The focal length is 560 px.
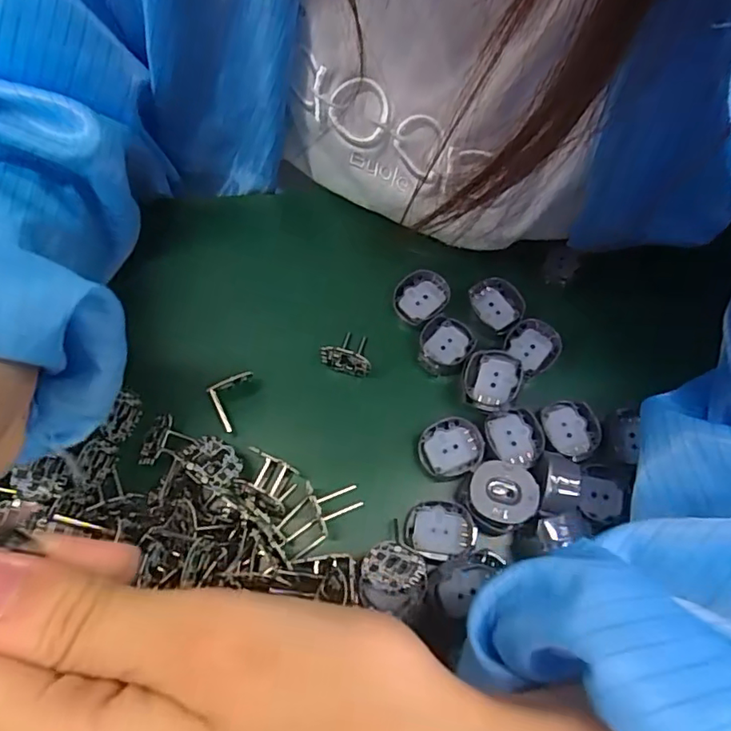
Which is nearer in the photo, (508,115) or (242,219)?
(508,115)

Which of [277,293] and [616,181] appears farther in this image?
[277,293]

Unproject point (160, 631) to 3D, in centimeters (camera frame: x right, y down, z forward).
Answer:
(-3.8, 5.0, 10.6)

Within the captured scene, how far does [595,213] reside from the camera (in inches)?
8.90

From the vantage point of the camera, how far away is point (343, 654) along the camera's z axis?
109mm

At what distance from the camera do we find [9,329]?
0.157m

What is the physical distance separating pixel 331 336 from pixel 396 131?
12.5cm

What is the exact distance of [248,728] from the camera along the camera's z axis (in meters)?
0.096

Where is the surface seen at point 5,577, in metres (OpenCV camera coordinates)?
(-0.069, 0.041, 0.109)

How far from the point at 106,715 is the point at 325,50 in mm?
227

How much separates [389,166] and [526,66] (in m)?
0.094

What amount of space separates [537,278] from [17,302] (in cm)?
23.4

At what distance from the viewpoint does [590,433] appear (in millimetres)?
253

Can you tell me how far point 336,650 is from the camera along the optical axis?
0.109 meters

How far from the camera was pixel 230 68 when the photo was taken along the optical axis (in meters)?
0.245

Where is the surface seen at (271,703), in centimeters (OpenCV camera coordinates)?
(-1.6, 5.9, 9.8)

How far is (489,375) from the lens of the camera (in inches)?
10.00

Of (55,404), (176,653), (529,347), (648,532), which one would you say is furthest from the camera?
(529,347)

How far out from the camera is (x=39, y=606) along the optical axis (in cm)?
10.8

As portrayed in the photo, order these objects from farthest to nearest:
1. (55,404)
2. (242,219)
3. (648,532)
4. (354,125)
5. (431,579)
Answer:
(242,219) > (354,125) > (431,579) > (55,404) > (648,532)

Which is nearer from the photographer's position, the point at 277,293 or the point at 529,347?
the point at 529,347

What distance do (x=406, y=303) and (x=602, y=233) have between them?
9.5cm

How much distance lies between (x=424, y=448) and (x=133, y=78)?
21.1cm
